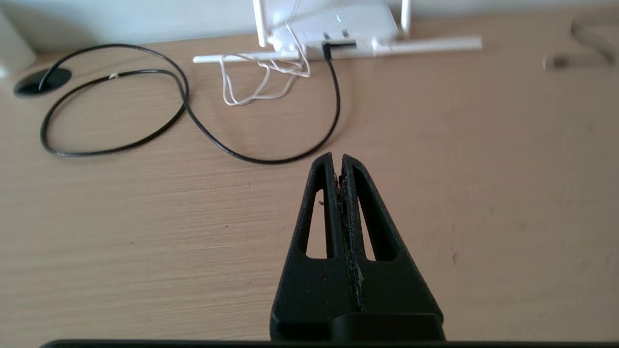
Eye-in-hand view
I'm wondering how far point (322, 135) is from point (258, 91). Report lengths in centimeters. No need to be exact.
I get 13 centimeters.
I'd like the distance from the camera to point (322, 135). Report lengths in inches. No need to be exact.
16 inches, roughly.
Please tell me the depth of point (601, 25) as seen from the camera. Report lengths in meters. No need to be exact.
It's roughly 0.55 meters from the lens.
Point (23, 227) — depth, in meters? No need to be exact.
Looks like 0.34 meters.
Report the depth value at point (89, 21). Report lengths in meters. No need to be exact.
Roughly 0.57 meters from the viewpoint.
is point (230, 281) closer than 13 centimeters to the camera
no
